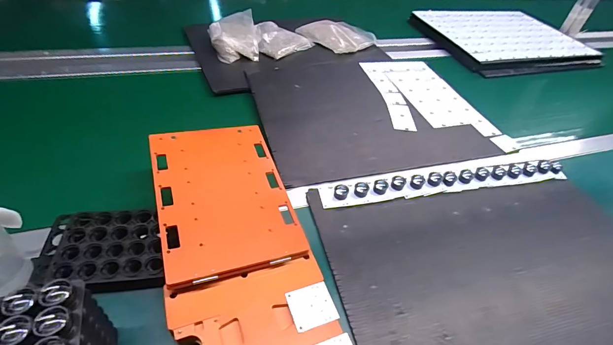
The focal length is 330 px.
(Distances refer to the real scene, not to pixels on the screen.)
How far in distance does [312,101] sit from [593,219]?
0.518 meters

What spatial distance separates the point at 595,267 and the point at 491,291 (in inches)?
6.07

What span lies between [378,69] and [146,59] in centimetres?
54.6

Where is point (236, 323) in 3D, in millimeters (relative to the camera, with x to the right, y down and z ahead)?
(-72, 155, 342)

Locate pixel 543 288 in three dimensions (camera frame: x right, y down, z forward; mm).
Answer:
(304, 149, 428)

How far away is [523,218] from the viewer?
50.7 centimetres

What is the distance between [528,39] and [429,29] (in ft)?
0.979

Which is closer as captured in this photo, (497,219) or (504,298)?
(504,298)

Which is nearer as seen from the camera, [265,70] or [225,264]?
[225,264]

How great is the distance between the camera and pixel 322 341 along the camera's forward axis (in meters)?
0.337

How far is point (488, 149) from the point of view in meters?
0.641

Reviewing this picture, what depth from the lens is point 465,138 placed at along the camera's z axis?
0.662 meters

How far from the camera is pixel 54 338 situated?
242 mm

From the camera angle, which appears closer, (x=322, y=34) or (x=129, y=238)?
(x=129, y=238)

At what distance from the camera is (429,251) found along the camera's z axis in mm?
455

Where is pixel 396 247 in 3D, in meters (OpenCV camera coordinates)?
(0.124, 0.103, 0.458)

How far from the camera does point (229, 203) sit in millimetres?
419

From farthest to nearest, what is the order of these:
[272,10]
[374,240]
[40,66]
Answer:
[272,10] > [40,66] > [374,240]

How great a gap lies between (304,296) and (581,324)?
33.9 cm

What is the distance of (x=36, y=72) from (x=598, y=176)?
111.6 centimetres

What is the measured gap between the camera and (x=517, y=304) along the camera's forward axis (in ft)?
1.354

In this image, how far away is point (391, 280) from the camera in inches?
16.73

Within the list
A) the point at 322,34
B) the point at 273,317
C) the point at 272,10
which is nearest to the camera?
the point at 273,317
